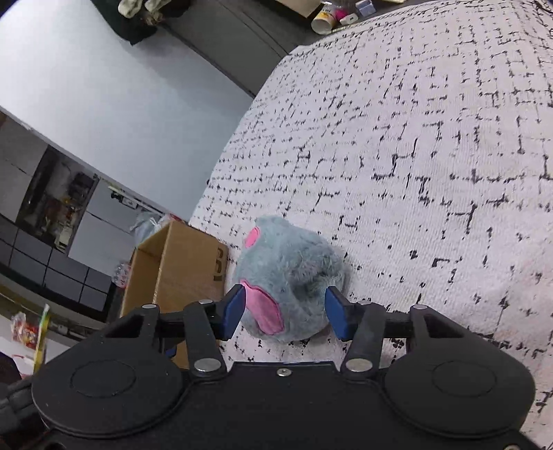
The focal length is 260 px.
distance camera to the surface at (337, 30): 508 millimeters
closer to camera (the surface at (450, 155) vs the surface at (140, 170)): the surface at (450, 155)
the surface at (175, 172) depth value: 1305 millimeters
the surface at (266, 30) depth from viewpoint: 954 millimeters
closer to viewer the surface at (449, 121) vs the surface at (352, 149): the surface at (449, 121)
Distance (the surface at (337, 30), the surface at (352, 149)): 499 millimeters
